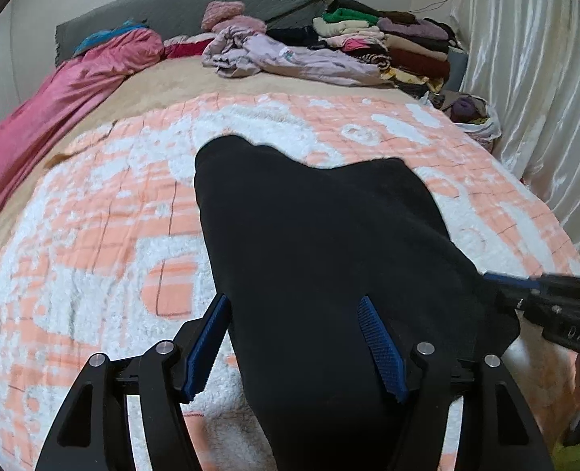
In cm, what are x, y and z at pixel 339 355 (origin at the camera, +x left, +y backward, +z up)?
(-2.0, -9.3, -5.0)

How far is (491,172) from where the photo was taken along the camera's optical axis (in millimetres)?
362

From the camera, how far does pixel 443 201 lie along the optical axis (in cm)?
27.6

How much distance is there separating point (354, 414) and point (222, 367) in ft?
0.32

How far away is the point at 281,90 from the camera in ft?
1.76

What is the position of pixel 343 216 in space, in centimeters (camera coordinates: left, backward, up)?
(-3.4, -15.8, 1.2)

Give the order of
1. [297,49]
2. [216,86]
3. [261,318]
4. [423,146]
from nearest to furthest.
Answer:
[261,318] < [423,146] < [216,86] < [297,49]

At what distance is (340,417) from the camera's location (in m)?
0.08

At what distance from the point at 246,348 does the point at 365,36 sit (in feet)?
5.60

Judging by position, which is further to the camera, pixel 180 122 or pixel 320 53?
pixel 320 53

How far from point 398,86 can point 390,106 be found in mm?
1073

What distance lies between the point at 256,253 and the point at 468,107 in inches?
62.09

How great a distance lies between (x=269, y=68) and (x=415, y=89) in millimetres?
1176

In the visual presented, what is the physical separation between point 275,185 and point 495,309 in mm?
176

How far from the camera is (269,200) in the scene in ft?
0.51

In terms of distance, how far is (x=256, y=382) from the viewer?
94 mm

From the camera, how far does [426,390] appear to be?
0.176 feet

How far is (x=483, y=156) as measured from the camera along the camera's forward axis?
1.332ft

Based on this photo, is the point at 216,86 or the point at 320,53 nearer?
the point at 216,86

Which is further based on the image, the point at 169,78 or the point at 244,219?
the point at 169,78

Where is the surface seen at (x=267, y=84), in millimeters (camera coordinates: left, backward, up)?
(61, -570, 400)

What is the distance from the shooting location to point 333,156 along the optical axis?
317mm

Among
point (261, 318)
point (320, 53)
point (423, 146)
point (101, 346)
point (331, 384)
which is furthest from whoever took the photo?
point (320, 53)
